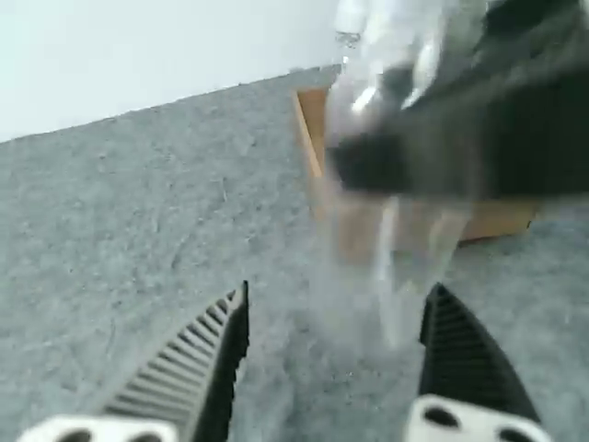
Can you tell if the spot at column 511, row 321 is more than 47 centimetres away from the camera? No.
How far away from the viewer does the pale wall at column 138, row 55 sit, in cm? 49.8 centimetres.
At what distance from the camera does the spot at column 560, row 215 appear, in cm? 34.3 centimetres.
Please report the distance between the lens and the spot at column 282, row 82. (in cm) 55.1 centimetres.
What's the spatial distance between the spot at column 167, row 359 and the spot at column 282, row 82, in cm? 50.9 centimetres.
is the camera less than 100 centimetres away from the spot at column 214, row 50 Yes.
